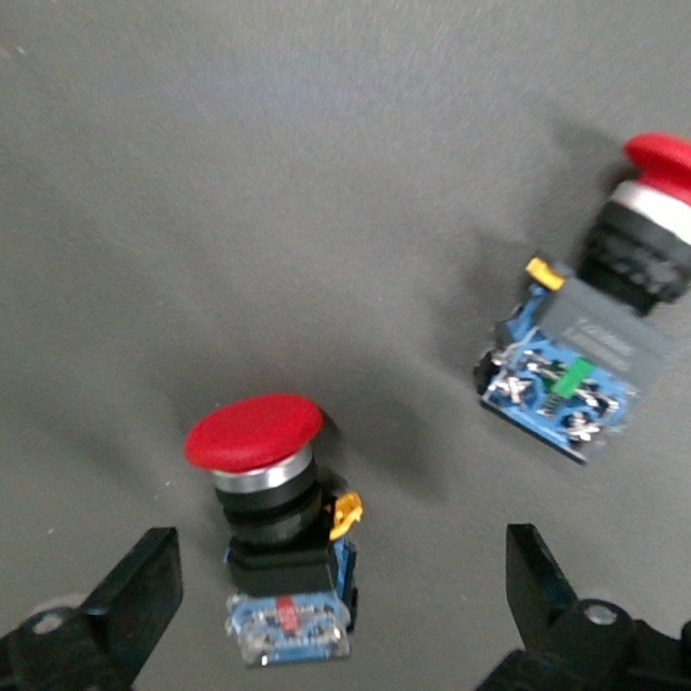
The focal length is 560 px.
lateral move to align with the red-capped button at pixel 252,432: left: 23 mm
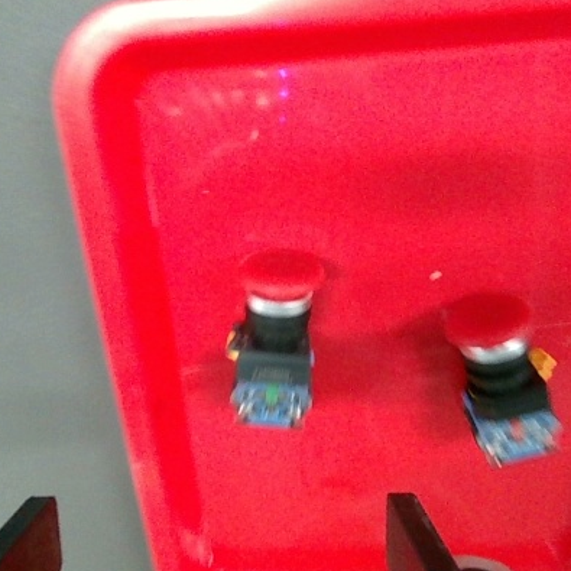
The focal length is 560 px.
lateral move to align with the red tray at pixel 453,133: right: 88 mm
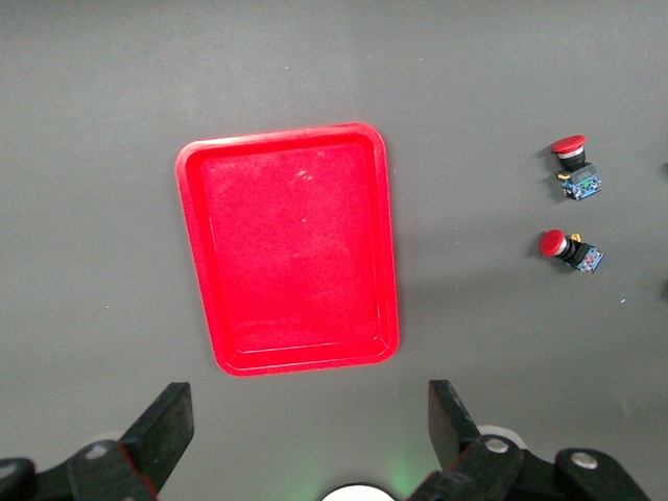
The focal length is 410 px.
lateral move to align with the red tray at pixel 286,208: left: 59 mm
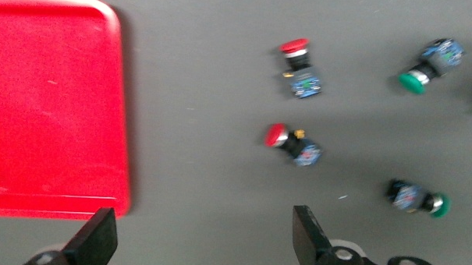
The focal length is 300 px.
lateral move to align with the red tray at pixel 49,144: left: 265 mm
